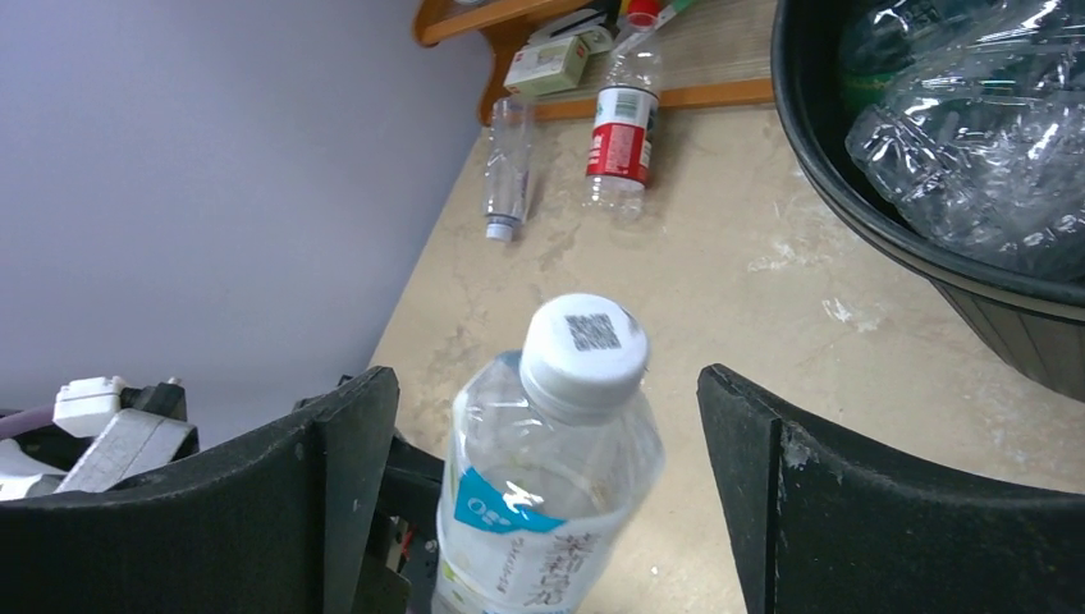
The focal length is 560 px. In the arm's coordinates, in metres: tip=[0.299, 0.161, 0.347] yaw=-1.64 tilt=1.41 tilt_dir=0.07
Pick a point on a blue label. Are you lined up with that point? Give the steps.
Blue label: at (495, 512)
Where the gripper would land if lowered straight down: (547, 373)
Offset right in the image: about -0.018 m
Offset up in the image: about -0.034 m
Image right, in the arm's axes = (cos(yaw), sin(yaw)) = (cos(-1.64), sin(-1.64)) = (-0.069, -0.998)
Image up, in the arm's axes = (-sin(yaw), cos(yaw)) = (0.998, -0.069)
Move = offset right * image right + offset up * image up = -0.018 * (-0.069, -0.998) + (-0.034) * (0.998, -0.069) = (-0.033, 0.020) m
New position = tip + move = (0.299, 0.161) + (-0.033, 0.020) = (0.266, 0.181) m
Length of the move = sqrt((-0.033)^2 + 0.020^2) = 0.039 m
Lined up (within 0.02 m)? 0.039 >= 0.02, so no
